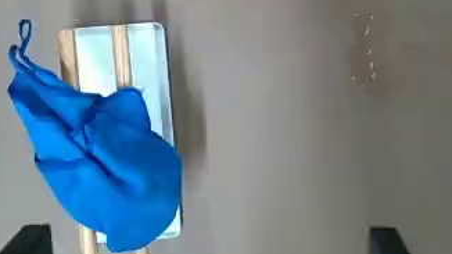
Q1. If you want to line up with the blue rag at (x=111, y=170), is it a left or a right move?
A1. left

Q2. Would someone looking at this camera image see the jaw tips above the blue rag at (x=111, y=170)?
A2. no

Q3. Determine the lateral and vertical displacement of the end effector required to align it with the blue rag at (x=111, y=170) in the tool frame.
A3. 10.4 centimetres left, 7.5 centimetres down

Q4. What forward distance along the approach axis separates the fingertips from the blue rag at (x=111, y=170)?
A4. about 27.8 centimetres

